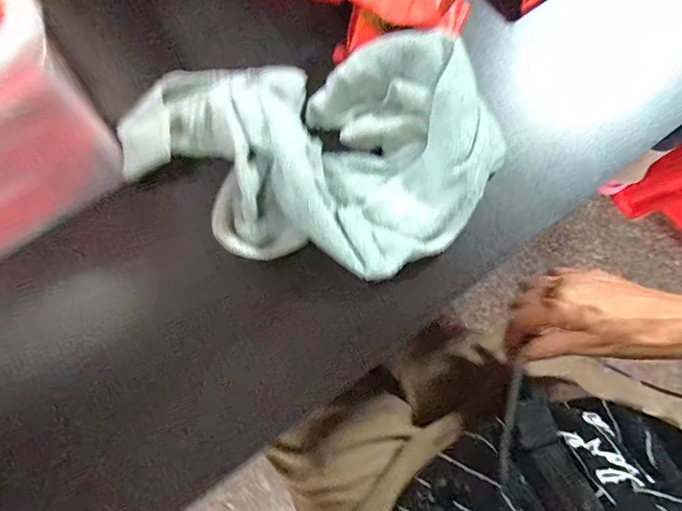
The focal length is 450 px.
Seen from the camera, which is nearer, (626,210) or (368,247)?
(368,247)

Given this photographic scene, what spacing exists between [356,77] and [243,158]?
84 millimetres

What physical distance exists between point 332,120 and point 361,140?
0.078 ft

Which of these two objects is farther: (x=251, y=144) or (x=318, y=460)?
(x=318, y=460)

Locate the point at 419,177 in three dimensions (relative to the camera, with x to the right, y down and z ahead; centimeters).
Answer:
(4.9, -4.9, 28.0)

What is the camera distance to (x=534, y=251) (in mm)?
1043

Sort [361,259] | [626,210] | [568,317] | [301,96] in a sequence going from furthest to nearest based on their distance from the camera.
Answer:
[626,210]
[568,317]
[301,96]
[361,259]

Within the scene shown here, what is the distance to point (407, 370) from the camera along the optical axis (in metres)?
0.47

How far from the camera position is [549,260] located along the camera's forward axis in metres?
1.04

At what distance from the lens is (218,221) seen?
0.914 feet

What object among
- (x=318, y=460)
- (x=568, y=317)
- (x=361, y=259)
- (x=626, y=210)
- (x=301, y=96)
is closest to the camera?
(x=361, y=259)

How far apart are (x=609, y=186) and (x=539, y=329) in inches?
33.63

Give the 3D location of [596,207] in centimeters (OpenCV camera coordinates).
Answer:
(59.3, -11.2, 104.1)

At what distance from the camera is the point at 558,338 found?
0.34 meters

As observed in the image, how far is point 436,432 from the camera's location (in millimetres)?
407

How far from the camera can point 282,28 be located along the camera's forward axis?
363 mm

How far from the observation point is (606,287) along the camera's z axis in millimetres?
340

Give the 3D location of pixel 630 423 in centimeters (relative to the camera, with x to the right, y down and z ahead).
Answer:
(21.3, 12.3, 33.0)

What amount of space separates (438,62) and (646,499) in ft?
0.95

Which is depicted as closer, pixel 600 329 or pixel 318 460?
pixel 600 329

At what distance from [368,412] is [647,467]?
0.23 meters

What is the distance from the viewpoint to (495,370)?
1.443ft

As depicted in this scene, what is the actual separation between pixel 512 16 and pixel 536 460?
0.31 m
